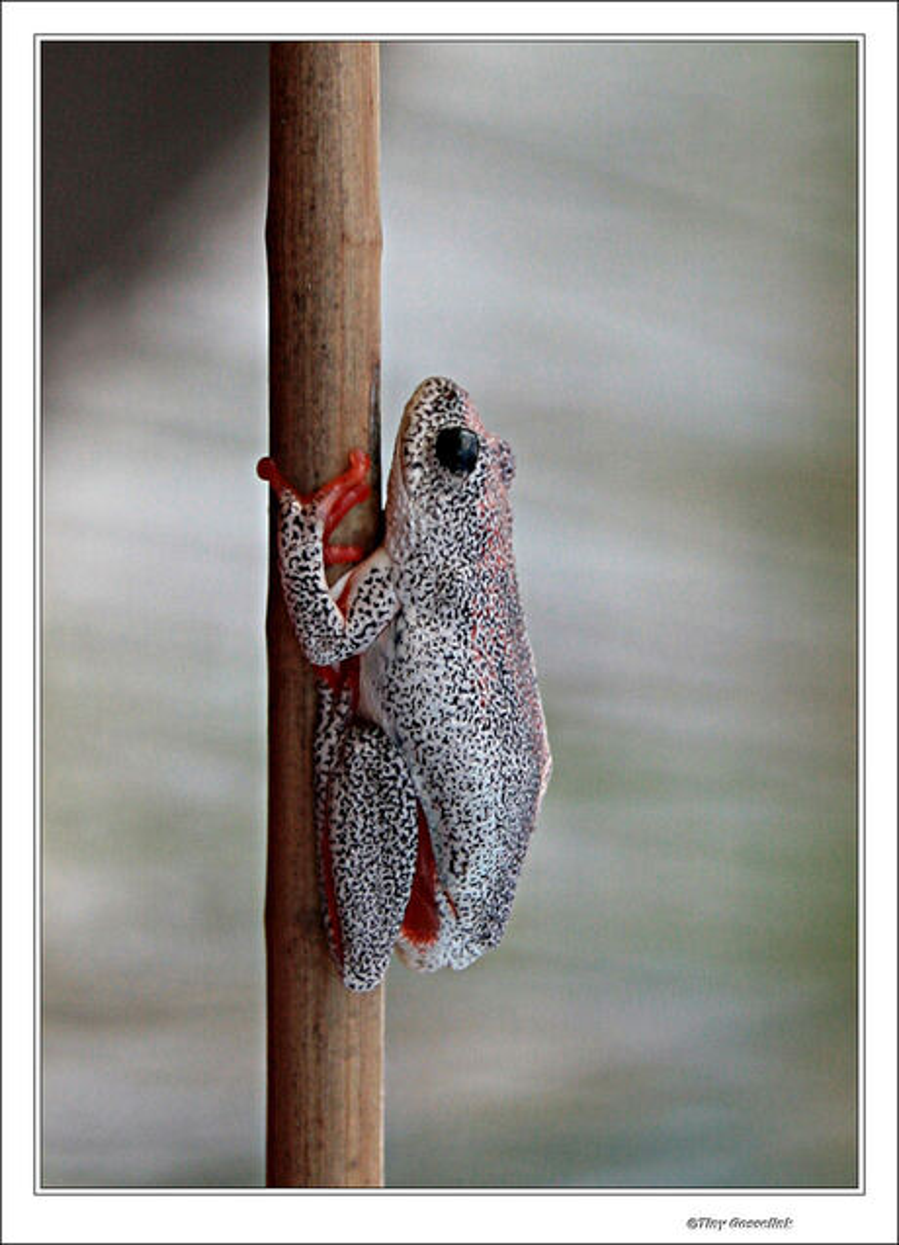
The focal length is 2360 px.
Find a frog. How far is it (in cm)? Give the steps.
Pixel: (417, 694)
Opposite edges: (417, 389), (423, 970)
Apparent size = √((423 - 417)² + (970 - 389)²) = 581 px
True size ≈ 3.1 cm
Depth = focal length · true size / apparent size = 2360 · 3.1 / 581 = 12.6 cm
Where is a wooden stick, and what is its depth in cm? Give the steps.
Pixel: (313, 450)
Opposite edges: (313, 1185), (321, 43)
Apparent size = √((321 - 313)² + (1185 - 43)²) = 1142 px
True size ≈ 6.1 cm
Depth = focal length · true size / apparent size = 2360 · 6.1 / 1142 = 12.6 cm
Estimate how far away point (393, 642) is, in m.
0.125
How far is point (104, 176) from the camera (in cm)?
16.4
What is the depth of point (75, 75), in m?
0.162
